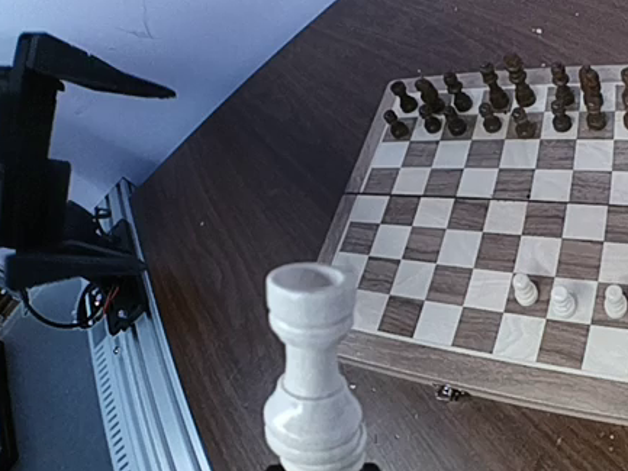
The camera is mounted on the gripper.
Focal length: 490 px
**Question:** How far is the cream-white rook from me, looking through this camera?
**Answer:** Around 76 mm.

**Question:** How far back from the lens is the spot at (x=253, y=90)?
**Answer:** Close to 700 mm.

